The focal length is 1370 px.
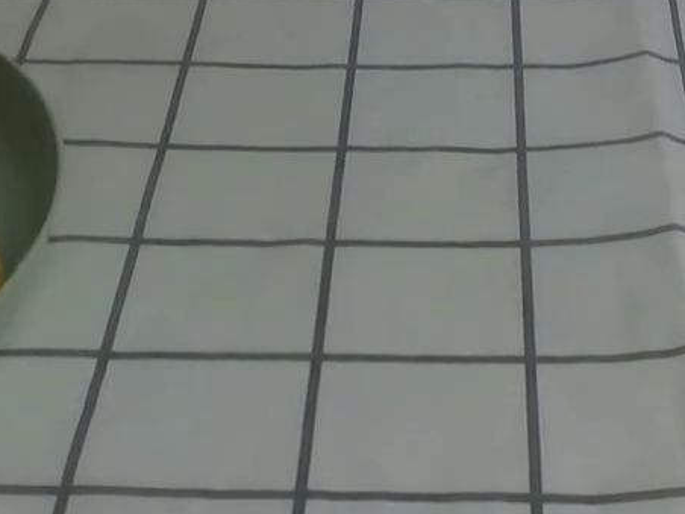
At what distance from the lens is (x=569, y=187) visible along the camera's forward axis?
35.0cm

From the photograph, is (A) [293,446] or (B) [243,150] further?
(B) [243,150]

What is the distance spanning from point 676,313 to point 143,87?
0.555 ft

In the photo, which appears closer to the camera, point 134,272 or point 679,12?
point 134,272

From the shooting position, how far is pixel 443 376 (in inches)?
11.89

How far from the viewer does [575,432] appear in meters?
0.29

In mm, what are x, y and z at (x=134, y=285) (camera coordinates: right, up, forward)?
(-50, -7, 331)

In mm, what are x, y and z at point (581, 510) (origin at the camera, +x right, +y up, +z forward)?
(48, -51, 270)

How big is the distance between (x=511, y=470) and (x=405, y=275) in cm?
6.6

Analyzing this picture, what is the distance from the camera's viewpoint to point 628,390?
29.4 cm

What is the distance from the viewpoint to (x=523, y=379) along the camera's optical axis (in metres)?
0.30

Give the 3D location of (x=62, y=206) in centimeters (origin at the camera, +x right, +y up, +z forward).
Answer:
(-7.1, 1.3, 35.6)

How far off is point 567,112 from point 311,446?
13.6 centimetres

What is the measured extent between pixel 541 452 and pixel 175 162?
0.454ft

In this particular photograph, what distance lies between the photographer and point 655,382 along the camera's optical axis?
29.5 cm

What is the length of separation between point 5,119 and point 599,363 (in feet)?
0.56

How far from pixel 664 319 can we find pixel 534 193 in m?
0.06

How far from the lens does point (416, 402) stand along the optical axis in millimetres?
296

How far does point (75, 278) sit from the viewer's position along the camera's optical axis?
334mm

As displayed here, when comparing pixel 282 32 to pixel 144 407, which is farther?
pixel 282 32

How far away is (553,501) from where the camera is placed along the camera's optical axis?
273 millimetres
